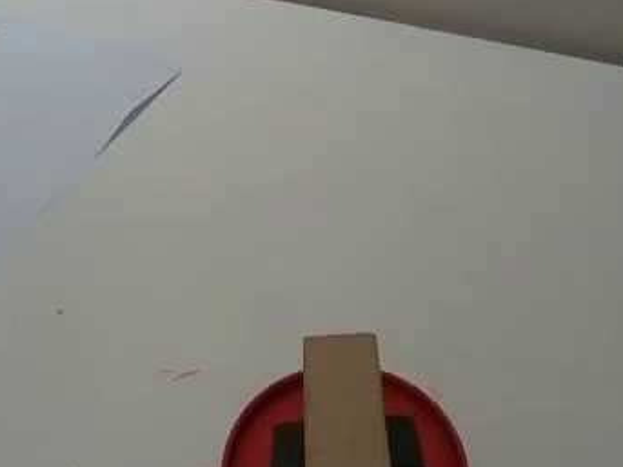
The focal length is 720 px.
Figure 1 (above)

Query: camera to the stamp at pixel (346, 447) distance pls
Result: The depth is 0.156m.
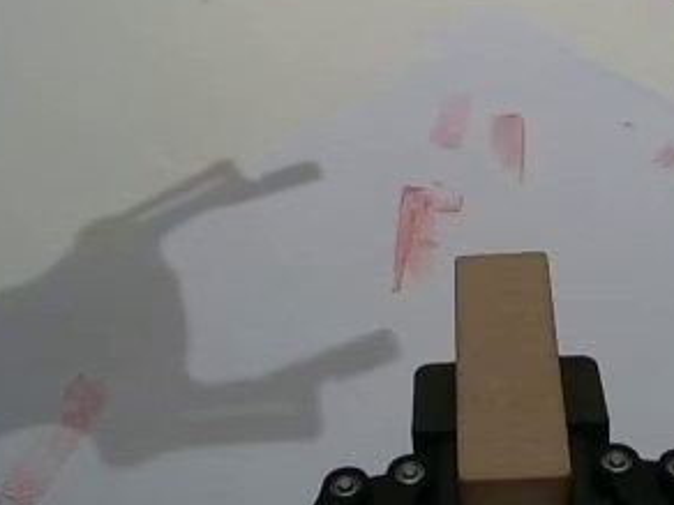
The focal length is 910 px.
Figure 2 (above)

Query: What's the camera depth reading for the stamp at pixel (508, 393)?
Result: Maybe 0.160m.
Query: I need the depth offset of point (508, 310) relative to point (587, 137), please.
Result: Close to -0.160m.
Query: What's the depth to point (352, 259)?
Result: I'd estimate 0.310m.
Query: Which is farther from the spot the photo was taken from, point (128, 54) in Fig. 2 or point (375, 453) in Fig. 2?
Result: Point (128, 54) in Fig. 2 is the farther one.
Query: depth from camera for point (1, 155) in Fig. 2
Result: Its depth is about 0.370m.
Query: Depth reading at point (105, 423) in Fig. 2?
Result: 0.282m, roughly.
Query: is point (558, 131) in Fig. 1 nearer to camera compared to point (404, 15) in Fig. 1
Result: Yes
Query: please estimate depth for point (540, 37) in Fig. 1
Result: I'd estimate 0.354m.
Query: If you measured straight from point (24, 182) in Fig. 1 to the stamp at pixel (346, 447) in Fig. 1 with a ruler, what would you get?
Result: About 0.184m, straight-line.
